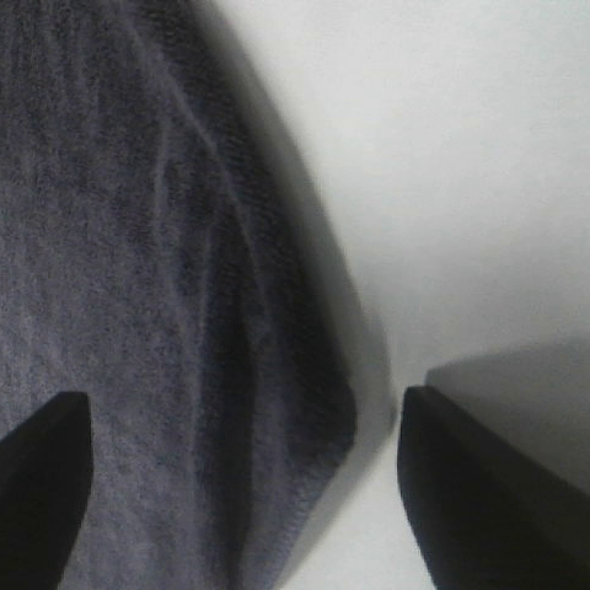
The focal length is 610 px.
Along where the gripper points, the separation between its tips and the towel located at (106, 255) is 8.8cm.
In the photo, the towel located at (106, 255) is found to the left of the gripper.
